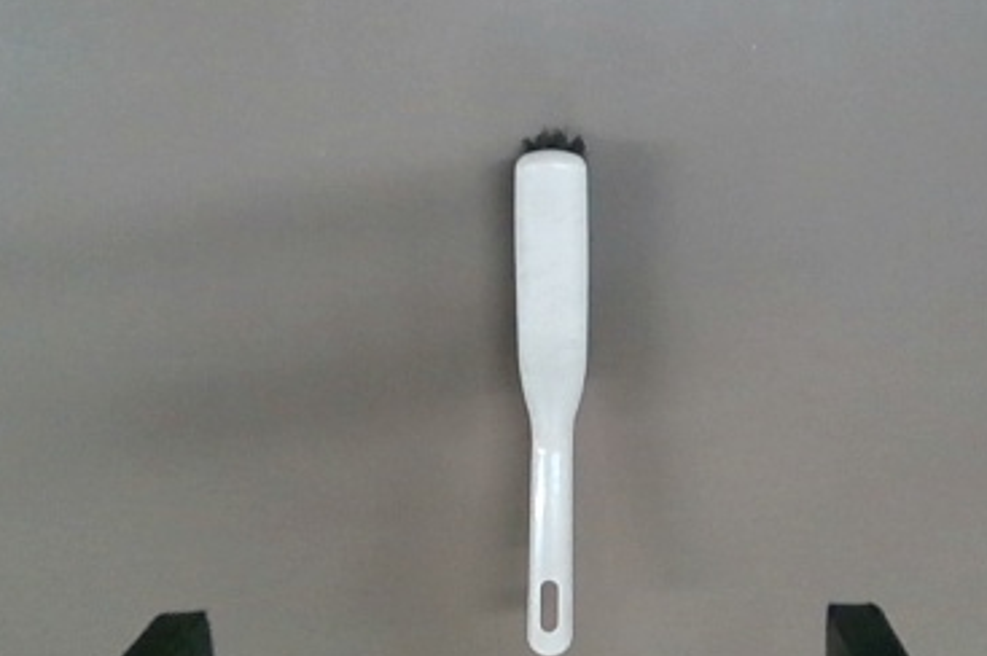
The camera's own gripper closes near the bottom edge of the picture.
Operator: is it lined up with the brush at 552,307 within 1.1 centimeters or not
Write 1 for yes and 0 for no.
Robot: 0
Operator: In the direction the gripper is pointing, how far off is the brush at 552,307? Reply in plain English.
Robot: The brush at 552,307: 40.7 centimeters.
